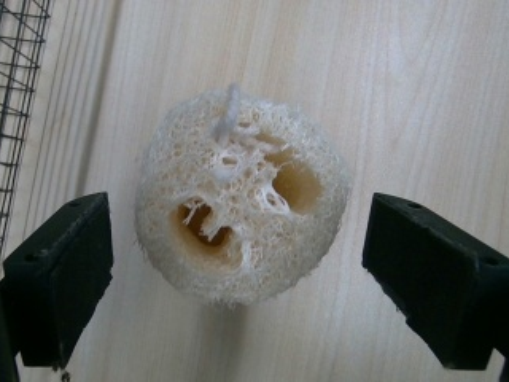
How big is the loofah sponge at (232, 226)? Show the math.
Physical size ≈ 6.0 cm
Opposite edges: (213, 301), (266, 101)
Size in pixels = √((266 - 213)² + (301 - 101)²) = 207 px
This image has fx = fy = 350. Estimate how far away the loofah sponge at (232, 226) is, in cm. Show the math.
Depth = focal length × physical size / size in pixels = 350 × 6.0 / 207 = 10.1 cm
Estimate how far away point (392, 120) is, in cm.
16.9
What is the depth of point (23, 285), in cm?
6.5
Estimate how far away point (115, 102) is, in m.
0.18
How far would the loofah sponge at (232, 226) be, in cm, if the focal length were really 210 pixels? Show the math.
Depth = focal length × physical size / size in pixels = 210 × 6.0 / 207 = 6.1 cm
